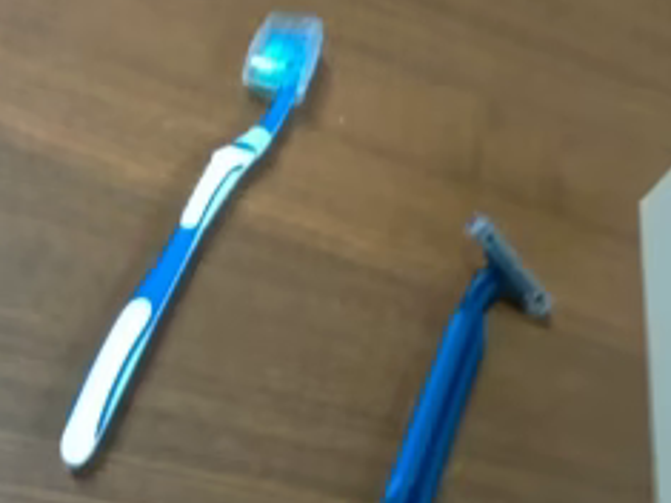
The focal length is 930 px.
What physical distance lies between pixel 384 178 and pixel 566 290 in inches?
3.10

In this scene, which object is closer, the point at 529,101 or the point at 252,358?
the point at 252,358

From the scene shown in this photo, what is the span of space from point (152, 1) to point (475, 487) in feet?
0.700

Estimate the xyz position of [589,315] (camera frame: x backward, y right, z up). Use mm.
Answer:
(-333, 93, -24)

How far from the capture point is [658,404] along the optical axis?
1.020 ft

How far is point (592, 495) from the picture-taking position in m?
0.289

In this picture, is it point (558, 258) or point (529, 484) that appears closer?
point (529, 484)

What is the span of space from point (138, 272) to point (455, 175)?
12.9cm

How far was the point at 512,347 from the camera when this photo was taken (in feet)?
1.027

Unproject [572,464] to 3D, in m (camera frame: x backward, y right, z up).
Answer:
(-0.294, 0.077, -0.069)

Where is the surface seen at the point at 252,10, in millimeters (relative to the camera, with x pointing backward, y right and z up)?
(-370, -32, 95)

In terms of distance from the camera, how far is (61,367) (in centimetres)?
26.2

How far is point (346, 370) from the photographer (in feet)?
0.947

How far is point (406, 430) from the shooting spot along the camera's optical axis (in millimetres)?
275

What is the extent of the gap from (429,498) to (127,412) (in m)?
0.088

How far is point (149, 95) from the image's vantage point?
0.328 meters

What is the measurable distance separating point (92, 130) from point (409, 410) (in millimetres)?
137

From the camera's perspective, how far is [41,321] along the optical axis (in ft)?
0.880

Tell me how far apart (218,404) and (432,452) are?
6.3 cm

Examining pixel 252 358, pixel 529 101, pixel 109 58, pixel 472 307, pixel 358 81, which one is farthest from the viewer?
pixel 529 101

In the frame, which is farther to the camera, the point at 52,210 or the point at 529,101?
the point at 529,101

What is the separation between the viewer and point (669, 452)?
0.969 feet

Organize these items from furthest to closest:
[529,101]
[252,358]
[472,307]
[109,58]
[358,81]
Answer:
1. [529,101]
2. [358,81]
3. [109,58]
4. [472,307]
5. [252,358]
